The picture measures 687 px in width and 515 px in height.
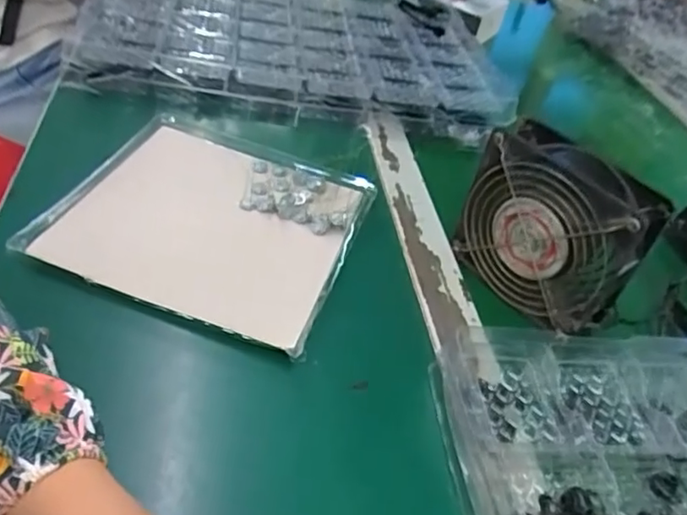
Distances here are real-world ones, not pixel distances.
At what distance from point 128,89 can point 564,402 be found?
0.466 meters

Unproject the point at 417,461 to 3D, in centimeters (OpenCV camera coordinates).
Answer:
(4.2, 11.5, 34.2)

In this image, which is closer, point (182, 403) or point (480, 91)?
point (182, 403)

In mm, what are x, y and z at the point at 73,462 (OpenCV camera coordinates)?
(-104, 79, 224)

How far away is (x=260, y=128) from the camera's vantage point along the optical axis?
1.918ft

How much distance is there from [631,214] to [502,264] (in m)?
0.109

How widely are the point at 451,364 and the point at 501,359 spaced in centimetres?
3.6

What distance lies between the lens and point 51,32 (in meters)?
0.941

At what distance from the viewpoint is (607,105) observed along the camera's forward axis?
3.441 ft

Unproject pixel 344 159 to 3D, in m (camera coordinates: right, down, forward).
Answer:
(0.000, -0.086, 0.524)

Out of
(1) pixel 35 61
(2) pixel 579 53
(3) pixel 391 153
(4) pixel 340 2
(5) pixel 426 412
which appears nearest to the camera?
(5) pixel 426 412

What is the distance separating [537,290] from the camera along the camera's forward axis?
44.6 centimetres

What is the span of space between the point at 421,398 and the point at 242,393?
0.111 metres

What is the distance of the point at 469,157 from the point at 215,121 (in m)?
0.269

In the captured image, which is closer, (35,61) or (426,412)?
(426,412)

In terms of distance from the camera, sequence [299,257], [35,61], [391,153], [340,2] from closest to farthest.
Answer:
[299,257] → [391,153] → [340,2] → [35,61]

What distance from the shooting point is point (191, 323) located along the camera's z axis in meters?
0.374

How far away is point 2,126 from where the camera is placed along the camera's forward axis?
1.002 m

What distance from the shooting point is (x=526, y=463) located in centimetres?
33.5

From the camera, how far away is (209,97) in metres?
0.574

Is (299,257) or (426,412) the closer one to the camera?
(426,412)

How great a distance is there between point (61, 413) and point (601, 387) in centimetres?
31.5

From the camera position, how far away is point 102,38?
591mm
